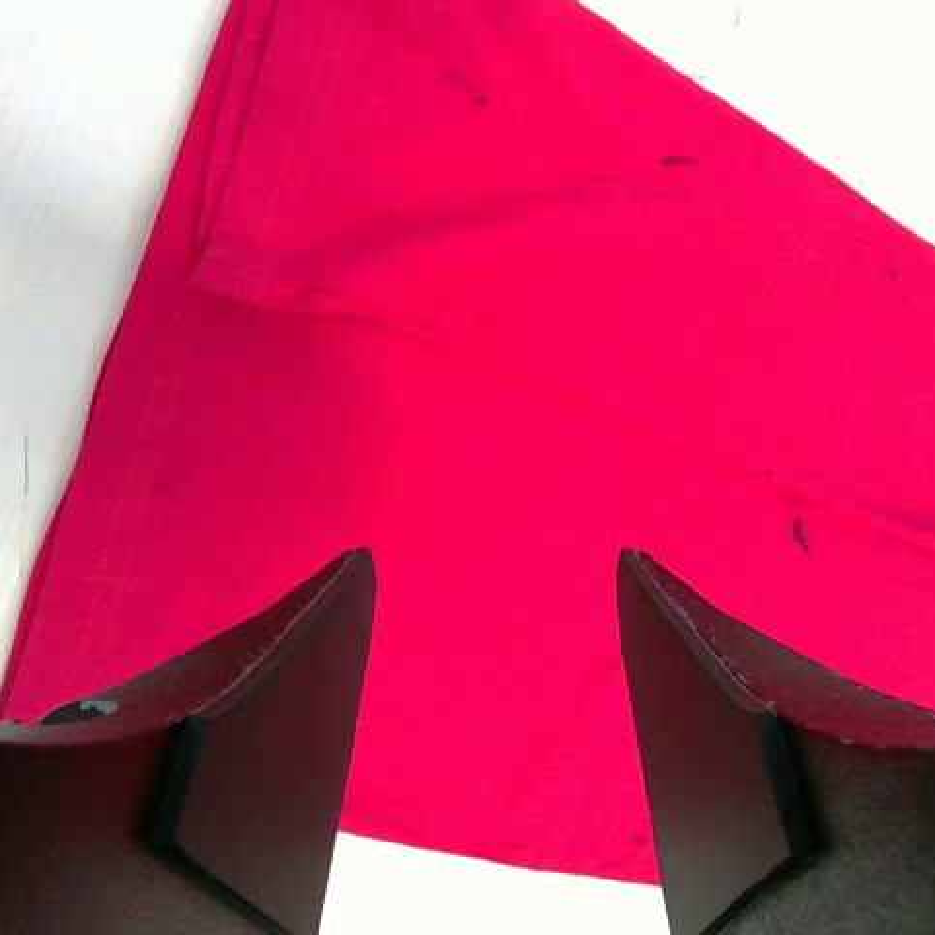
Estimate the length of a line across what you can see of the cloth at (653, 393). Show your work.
Real size ~ 30.8 cm
Endpoints: (498, 859), (746, 118)
Apparent size = sqrt((746 - 498)**2 + (859 - 118)**2) = 781 px
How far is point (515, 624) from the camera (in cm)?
29.3
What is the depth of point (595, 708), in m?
0.313
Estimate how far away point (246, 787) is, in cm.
7.8
